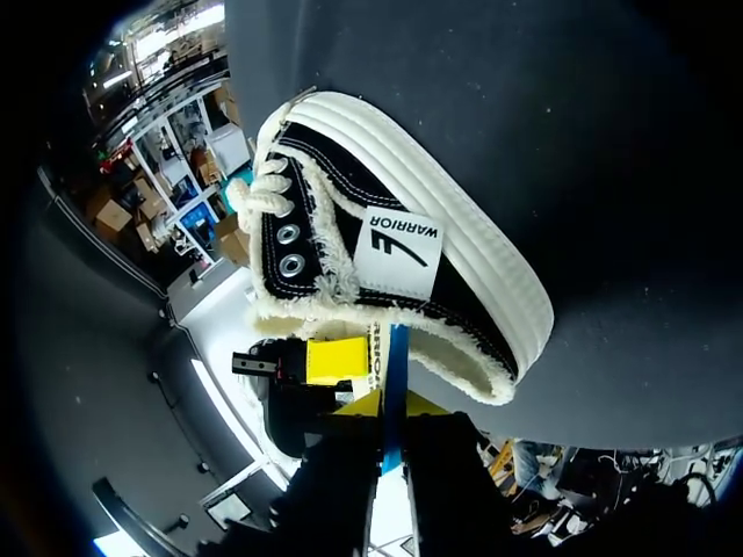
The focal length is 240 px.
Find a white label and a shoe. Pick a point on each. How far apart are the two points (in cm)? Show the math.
White label: pixel (398, 248), depth: about 9.2 cm
Shoe: pixel (333, 165), depth: about 10.8 cm
Offset across the image: about 5.7 cm
Depth offset = 10.8 - 9.2 = 1.6 cm
Straight-line distance = sqrt(offset across the image^2 + depth offset^2) = sqrt(5.7^2 + 1.6^2) = 5.9 cm
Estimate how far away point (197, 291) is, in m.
2.807
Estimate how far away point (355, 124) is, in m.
0.106
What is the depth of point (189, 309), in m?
2.701
